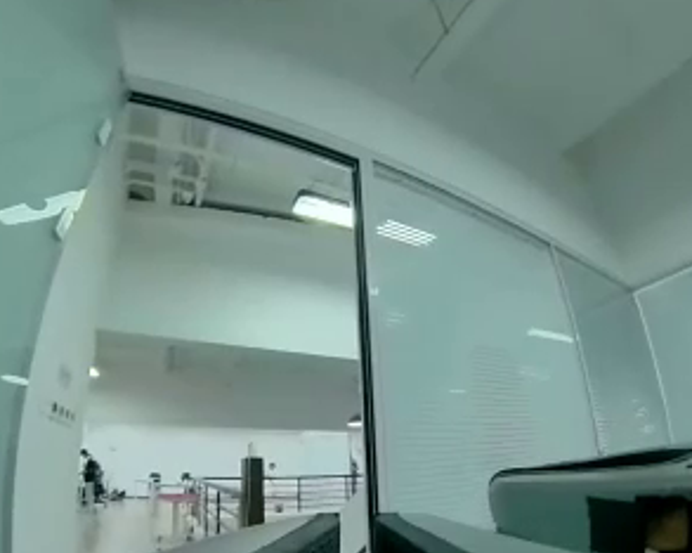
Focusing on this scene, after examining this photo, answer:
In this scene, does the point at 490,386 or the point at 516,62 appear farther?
the point at 516,62

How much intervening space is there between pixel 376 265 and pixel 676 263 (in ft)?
8.19

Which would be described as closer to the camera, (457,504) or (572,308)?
(457,504)

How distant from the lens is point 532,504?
112 mm

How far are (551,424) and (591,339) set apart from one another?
711 millimetres

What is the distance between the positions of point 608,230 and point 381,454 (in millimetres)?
2796

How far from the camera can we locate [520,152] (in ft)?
7.53

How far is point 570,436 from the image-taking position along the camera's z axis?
1325 mm

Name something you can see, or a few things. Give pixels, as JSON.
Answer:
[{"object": "open doorway", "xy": [225, 447]}]

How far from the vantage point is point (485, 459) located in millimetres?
1075

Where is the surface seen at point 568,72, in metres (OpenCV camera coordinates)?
(1.652, -1.611, 2.360)

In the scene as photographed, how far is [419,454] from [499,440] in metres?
0.38

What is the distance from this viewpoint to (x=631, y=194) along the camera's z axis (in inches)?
97.64

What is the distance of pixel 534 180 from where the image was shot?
7.217 feet

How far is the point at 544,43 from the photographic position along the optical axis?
7.164ft

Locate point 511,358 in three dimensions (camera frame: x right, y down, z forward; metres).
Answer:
(0.679, 0.318, 1.353)

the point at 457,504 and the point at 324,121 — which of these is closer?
the point at 457,504

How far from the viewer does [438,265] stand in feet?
4.54
